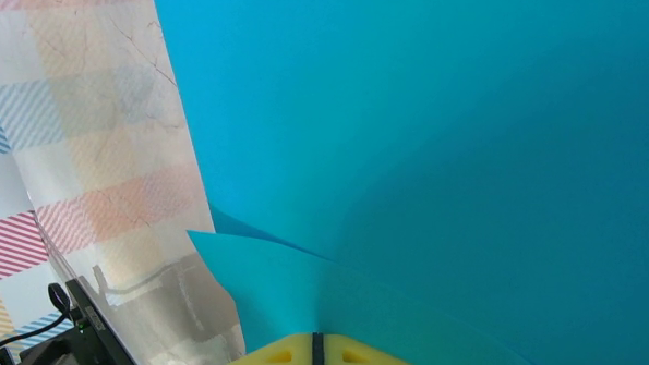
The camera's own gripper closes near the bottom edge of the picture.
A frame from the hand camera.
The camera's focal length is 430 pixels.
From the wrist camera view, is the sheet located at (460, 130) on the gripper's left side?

No.

